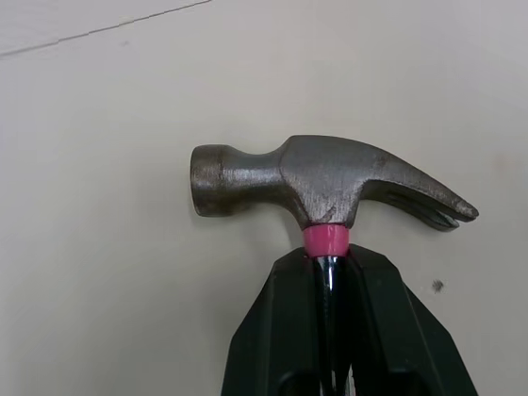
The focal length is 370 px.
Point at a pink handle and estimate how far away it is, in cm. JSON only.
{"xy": [326, 241], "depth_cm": 9.1}
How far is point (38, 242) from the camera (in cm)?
10.9
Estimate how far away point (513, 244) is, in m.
0.10
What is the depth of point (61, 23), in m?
0.13
